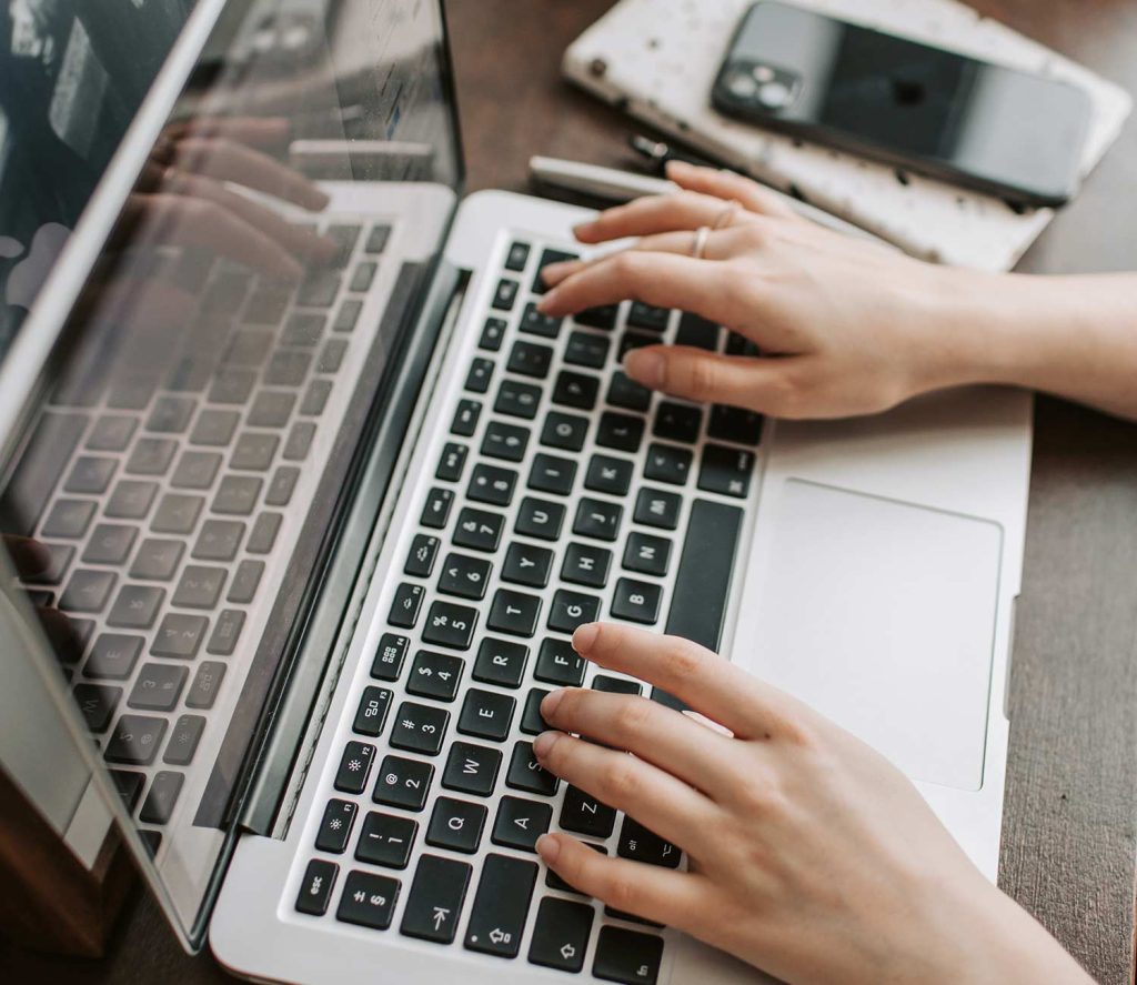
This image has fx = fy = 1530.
> Depth estimate for the black keyboard key at [704, 579], please. Answer in centimeters. Number only.
54.7
> How much distance separates the camera from the laptop keyboard at [506, 626] (centimeters)? Number only.
53.0
> Which is closest to the camera between the laptop hinge at [351, 572] and the spot at [1126, 193]?
laptop hinge at [351, 572]
> Checking: how far is the spot at [855, 662] from my camera right now (centimeters)? Number only.
53.7
> Next: depth of the spot at [607, 309] minus depth of the spot at [106, 107]. Answer in centimeters. Number only.
9.2
> dist the laptop keyboard at [506, 626] to the laptop hinge at [351, 572] (centimeters)? Number only.
5.9
